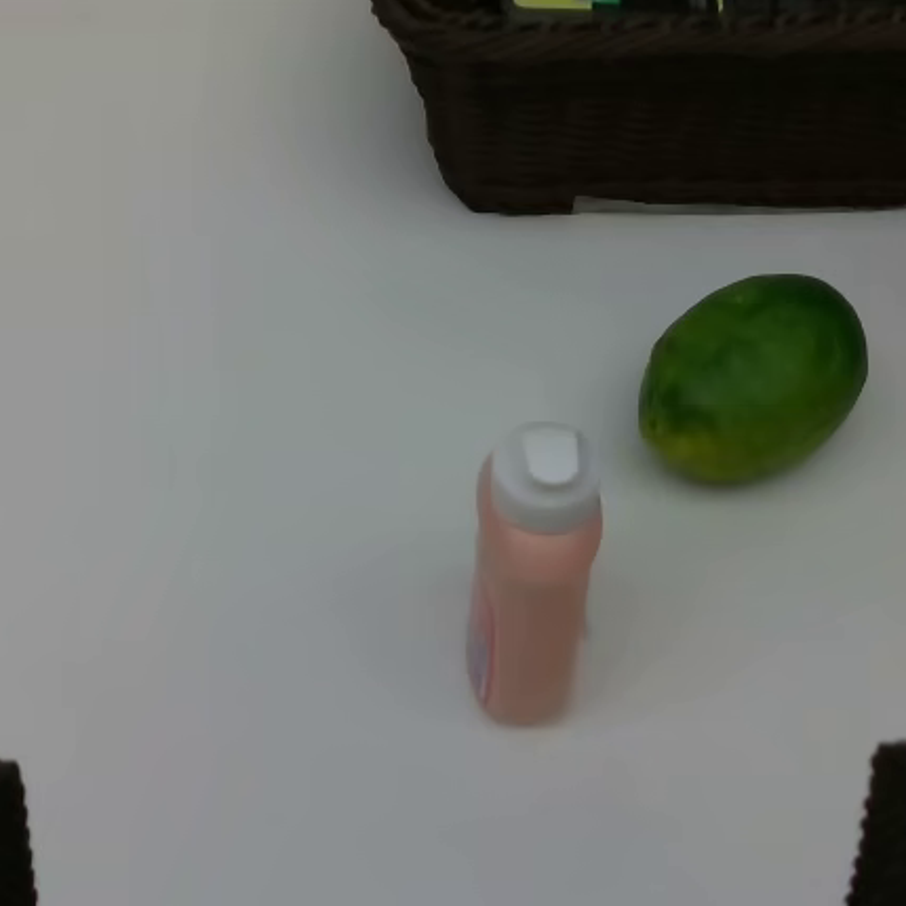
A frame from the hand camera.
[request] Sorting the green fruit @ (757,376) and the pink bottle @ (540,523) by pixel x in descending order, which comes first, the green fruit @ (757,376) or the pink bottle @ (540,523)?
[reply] the green fruit
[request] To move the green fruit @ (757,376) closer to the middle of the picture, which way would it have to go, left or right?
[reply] left
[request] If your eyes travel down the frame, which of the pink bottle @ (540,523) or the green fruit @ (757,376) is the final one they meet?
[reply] the pink bottle
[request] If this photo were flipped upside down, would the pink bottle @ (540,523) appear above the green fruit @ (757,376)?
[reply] yes
